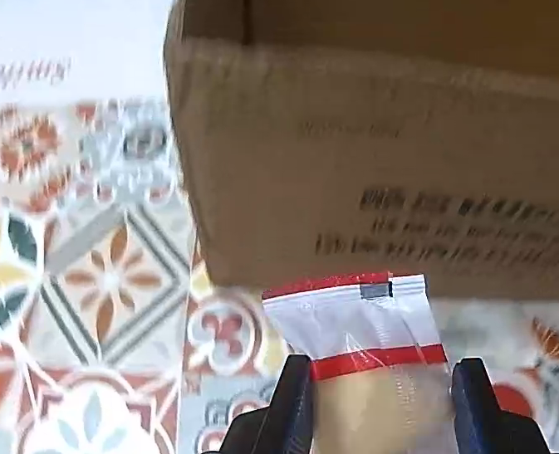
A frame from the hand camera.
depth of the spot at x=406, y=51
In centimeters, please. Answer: 28.6 centimeters
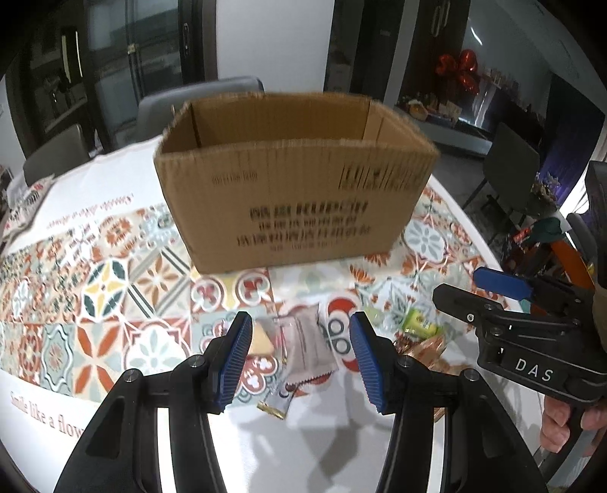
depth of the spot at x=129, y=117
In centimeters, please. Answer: 94.7 centimeters
